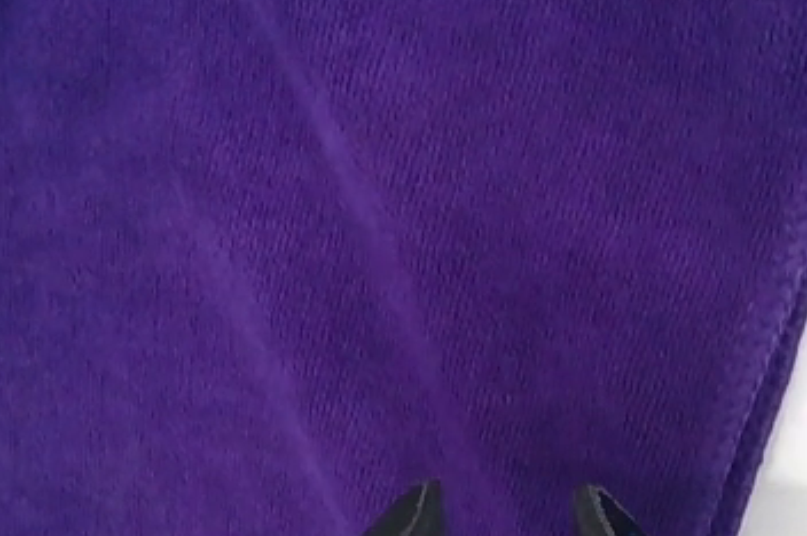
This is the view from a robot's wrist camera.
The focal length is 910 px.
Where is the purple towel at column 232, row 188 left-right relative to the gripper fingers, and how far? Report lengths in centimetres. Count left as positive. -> 5.2
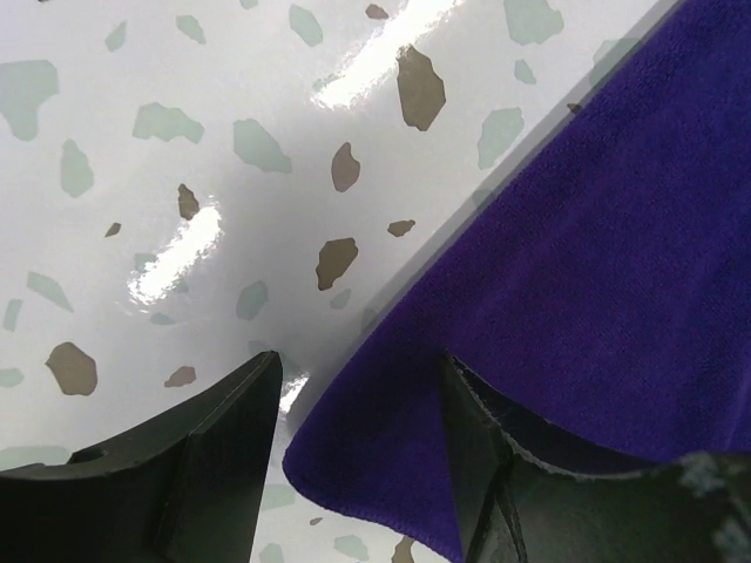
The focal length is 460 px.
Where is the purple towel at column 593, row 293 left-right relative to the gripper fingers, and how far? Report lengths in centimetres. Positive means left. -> -8.1
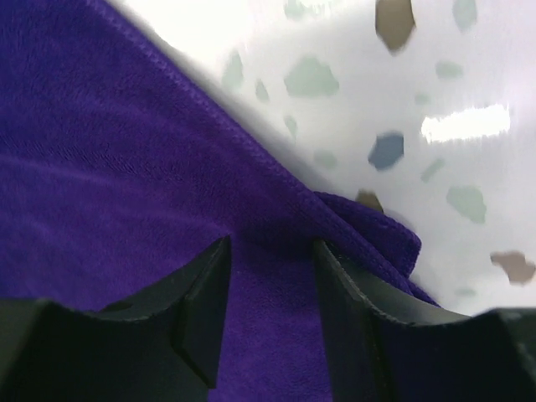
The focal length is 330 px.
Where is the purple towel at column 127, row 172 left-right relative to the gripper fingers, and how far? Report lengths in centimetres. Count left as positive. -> 6.7
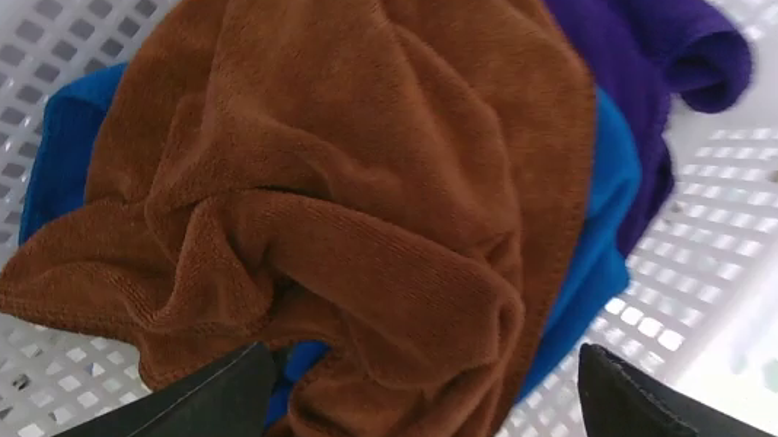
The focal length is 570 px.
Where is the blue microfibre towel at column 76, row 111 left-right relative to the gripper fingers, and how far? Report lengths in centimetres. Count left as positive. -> 13.7
